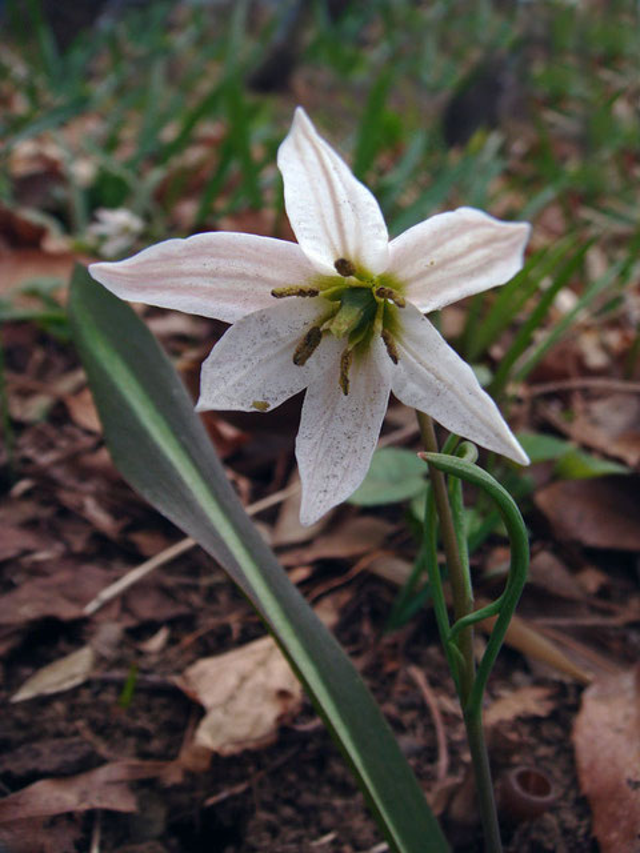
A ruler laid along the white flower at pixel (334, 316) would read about 4.8 cm.
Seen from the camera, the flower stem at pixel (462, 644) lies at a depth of 12.7 cm.
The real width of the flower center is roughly 1.3 cm.
